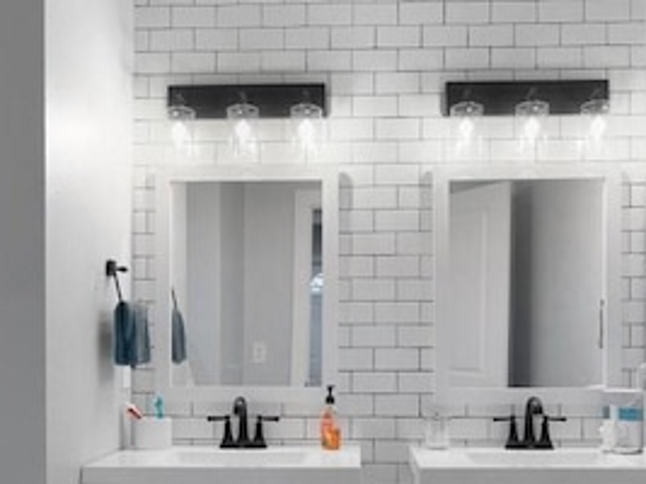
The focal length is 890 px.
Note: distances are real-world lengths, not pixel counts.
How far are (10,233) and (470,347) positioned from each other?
65.4 inches

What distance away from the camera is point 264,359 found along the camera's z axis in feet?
10.8

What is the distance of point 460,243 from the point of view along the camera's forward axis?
328 centimetres

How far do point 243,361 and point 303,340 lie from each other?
24 cm

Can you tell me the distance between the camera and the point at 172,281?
10.9 ft

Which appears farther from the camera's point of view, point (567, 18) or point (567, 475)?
point (567, 18)

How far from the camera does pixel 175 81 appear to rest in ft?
11.2

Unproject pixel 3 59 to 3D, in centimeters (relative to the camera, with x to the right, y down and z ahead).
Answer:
(-86, -48, 246)

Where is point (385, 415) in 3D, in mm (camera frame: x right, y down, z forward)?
(232, 640, 3242)

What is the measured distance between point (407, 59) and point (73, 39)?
48.6 inches

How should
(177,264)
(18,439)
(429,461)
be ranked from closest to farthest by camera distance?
(18,439)
(429,461)
(177,264)

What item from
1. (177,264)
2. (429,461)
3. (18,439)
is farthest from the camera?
(177,264)

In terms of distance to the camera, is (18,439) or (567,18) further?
(567,18)

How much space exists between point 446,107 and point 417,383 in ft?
3.32

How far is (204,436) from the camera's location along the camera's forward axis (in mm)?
3257

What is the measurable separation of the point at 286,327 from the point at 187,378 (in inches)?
16.3

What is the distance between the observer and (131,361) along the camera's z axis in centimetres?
291

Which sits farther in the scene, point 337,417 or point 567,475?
point 337,417

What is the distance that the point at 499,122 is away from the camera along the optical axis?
336 centimetres

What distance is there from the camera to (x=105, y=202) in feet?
9.93

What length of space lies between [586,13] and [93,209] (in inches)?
75.4

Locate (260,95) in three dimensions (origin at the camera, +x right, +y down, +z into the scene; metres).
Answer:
(-0.23, -0.53, 3.34)

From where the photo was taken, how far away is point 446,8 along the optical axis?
3391 mm
